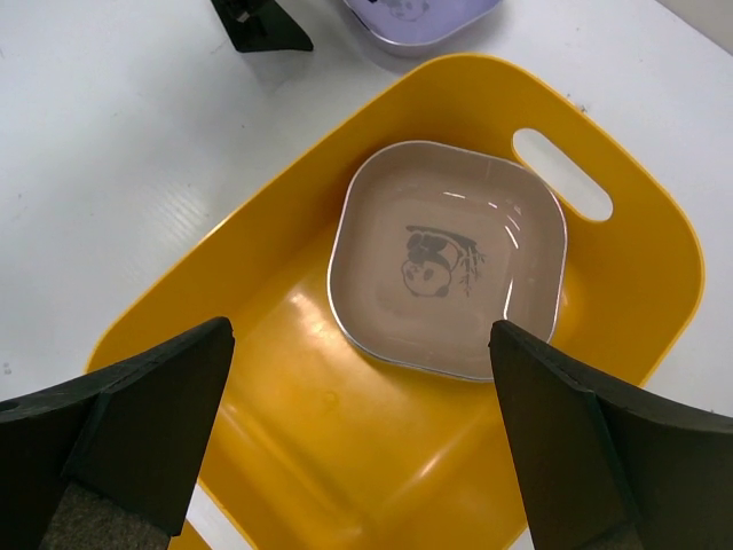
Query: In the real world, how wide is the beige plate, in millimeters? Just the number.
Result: 143
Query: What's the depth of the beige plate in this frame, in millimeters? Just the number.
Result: 312
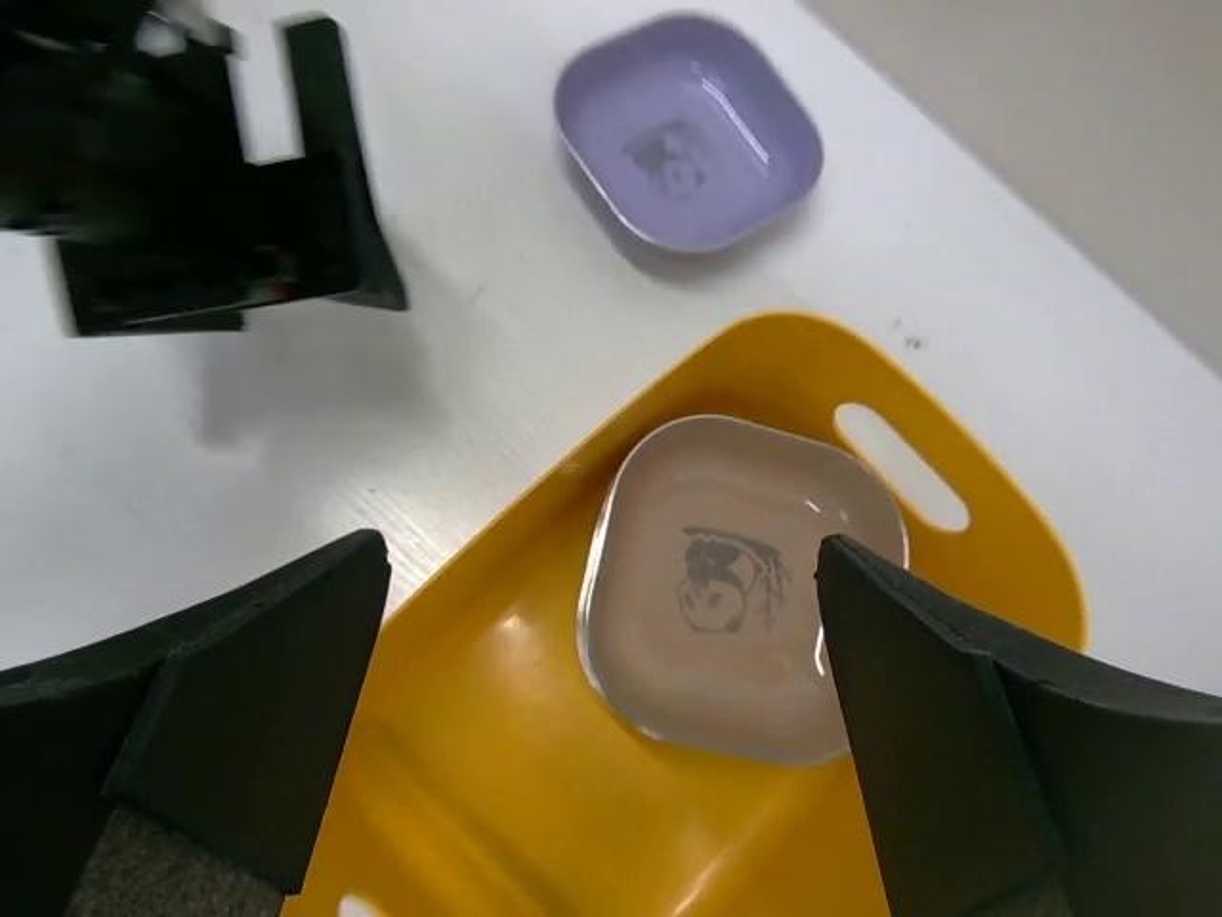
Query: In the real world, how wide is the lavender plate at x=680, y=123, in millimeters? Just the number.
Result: 133
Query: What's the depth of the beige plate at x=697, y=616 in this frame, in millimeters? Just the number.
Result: 353
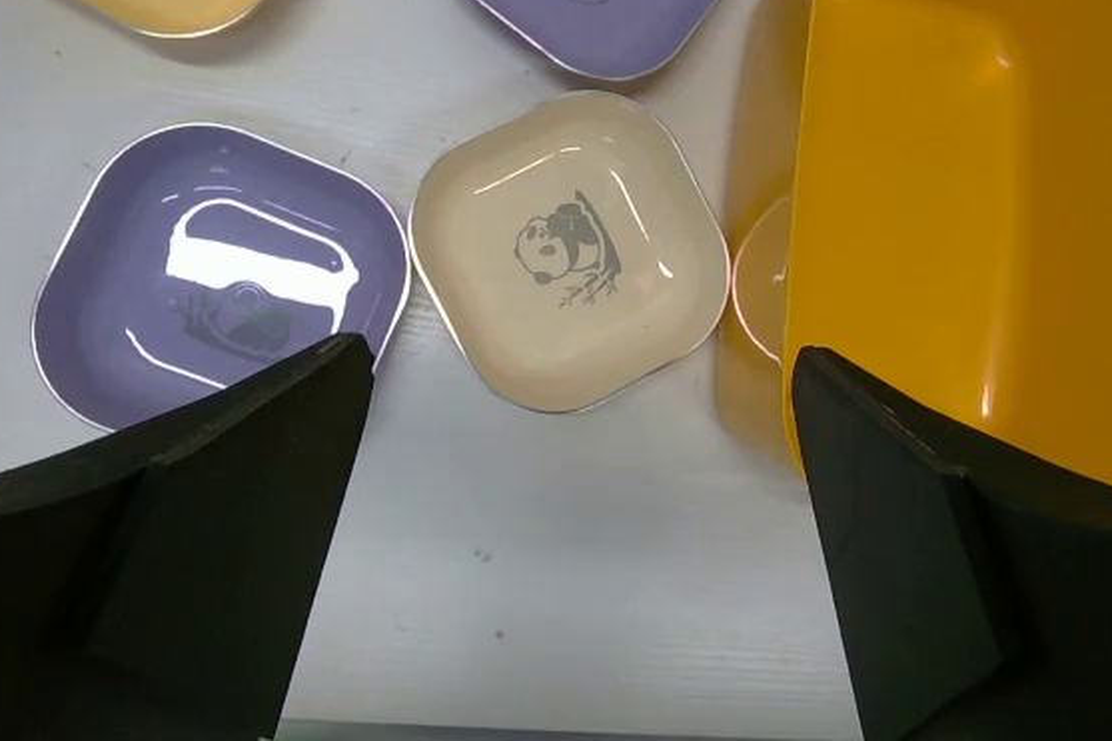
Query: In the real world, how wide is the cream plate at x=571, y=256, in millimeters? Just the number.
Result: 143
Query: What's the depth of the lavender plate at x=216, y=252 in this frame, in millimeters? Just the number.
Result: 376
